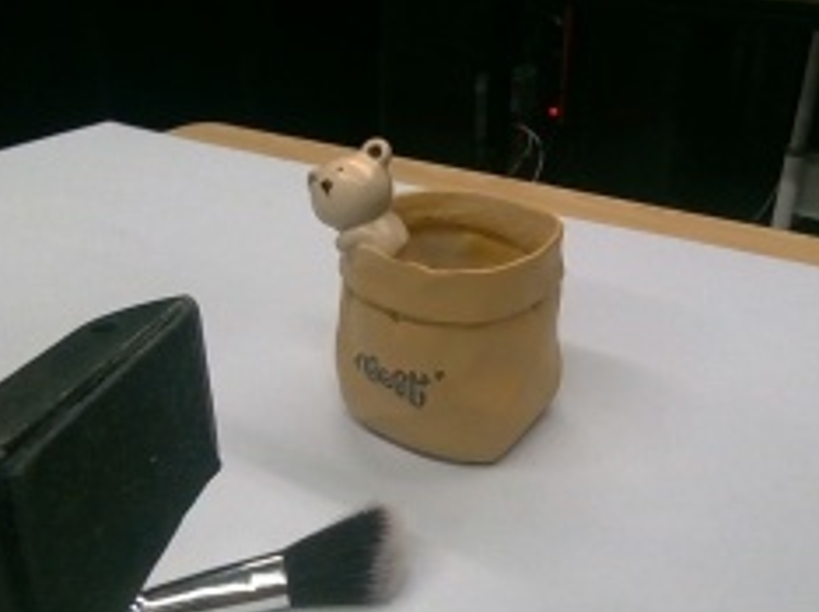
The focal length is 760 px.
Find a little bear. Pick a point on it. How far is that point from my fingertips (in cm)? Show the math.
Where the fingertips would meet: at (579, 348), depth ~ 11.2 cm
Little bear: at (358, 190), depth ~ 24.3 cm
Forward = object depth - fingertip depth = 24.3 - 11.2 = 13.1 cm
Right of the fingertips ~ -6.0 cm
Down from the fingertips ~ -4.3 cm
Distance = sqrt(forward**2 + right**2 + down**2) = sqrt(13.1**2 + (-6.0)**2 + (-4.3)**2) = 15.0 cm
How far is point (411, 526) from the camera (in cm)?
24.4
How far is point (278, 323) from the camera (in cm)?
35.8
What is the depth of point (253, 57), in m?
1.51
